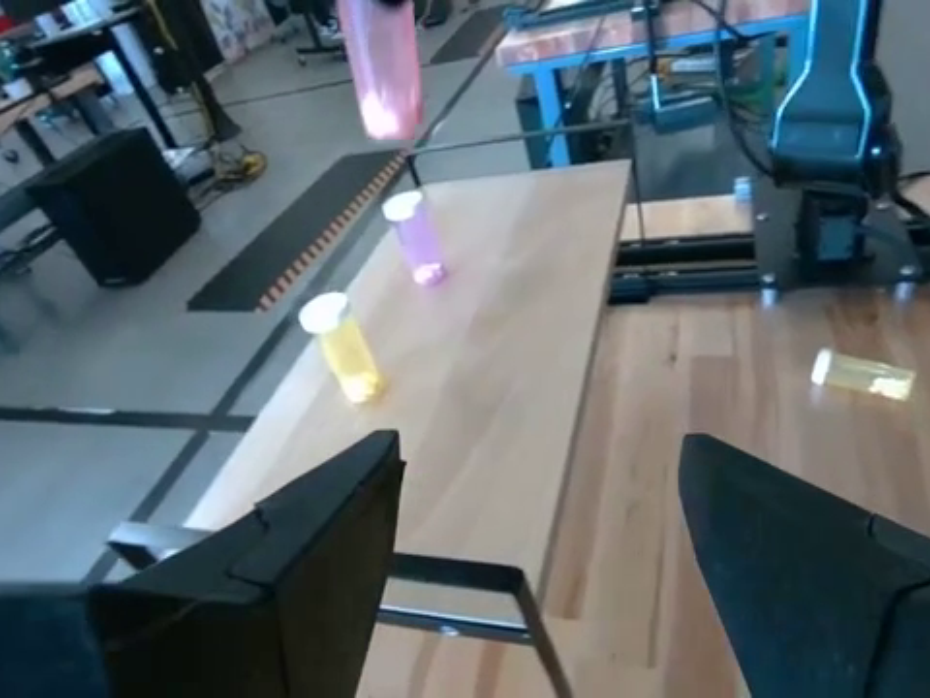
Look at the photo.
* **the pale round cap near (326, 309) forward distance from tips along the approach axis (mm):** 231
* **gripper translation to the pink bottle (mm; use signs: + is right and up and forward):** [-42, 59, 123]
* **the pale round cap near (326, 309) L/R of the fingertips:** left
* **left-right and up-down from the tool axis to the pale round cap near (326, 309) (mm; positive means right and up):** [-103, -38]
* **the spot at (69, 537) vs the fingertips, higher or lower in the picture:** lower
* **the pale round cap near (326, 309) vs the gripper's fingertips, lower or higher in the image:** higher
